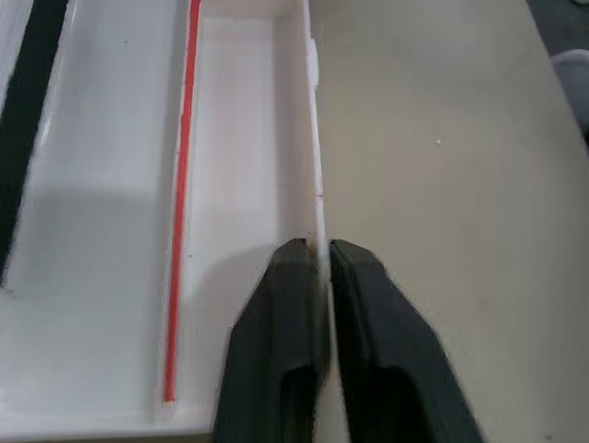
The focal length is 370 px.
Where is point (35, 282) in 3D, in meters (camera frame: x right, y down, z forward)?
(-0.071, 0.017, 0.100)

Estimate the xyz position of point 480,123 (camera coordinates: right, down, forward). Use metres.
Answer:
(0.068, -0.036, 0.136)

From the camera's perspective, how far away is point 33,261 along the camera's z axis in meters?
0.101

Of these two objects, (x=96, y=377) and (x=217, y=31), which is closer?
(x=96, y=377)

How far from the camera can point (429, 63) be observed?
145 millimetres

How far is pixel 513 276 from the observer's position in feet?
0.374

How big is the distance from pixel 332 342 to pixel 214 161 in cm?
7.0

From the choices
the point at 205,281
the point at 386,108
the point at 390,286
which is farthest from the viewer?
the point at 386,108

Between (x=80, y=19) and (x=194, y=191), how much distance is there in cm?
7.7

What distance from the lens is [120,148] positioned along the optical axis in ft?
0.387

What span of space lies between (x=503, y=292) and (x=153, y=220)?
4.26 inches

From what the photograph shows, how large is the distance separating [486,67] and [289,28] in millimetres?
80

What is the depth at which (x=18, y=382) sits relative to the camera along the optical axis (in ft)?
0.300

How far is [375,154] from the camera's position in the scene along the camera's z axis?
124 mm

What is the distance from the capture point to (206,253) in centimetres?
10.9

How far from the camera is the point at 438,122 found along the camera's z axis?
0.441 feet

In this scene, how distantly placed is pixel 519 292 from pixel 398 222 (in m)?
0.042

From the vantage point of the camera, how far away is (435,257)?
11.4cm

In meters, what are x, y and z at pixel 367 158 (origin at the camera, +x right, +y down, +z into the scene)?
(0.024, -0.021, 0.122)

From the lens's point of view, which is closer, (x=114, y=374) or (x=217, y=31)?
(x=114, y=374)

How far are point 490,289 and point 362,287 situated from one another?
0.201 feet

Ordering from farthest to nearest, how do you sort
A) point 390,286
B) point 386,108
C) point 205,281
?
point 386,108, point 205,281, point 390,286
